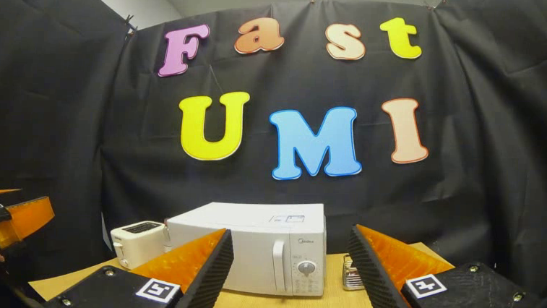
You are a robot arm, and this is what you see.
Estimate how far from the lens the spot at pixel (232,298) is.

around 496 mm

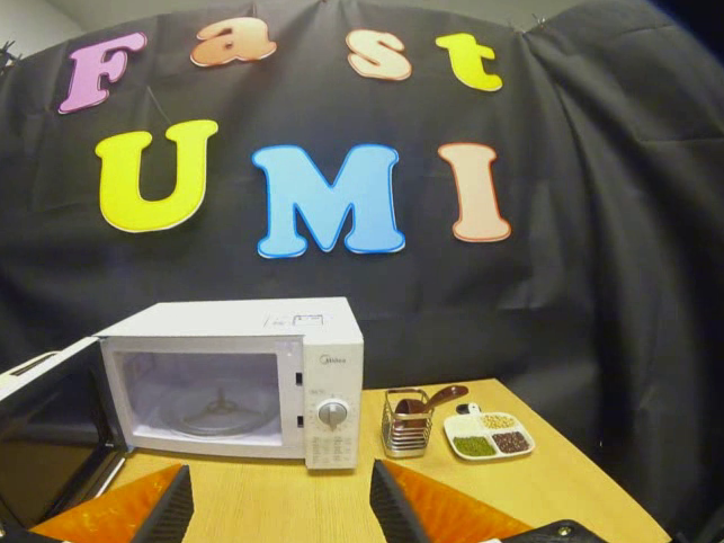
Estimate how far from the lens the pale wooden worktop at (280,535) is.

around 316 mm

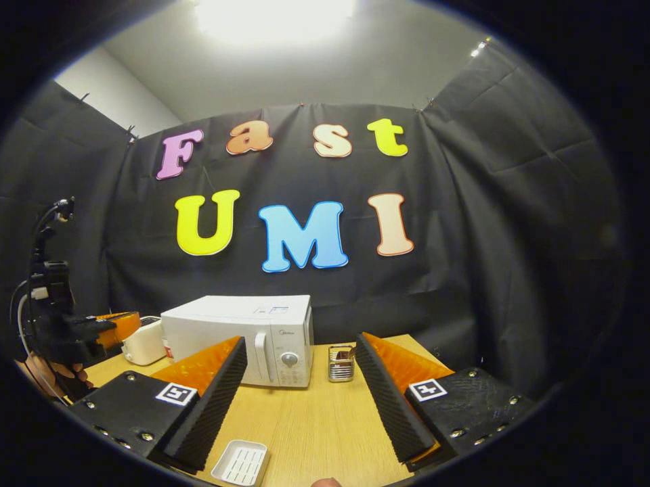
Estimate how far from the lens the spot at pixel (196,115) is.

around 1837 mm

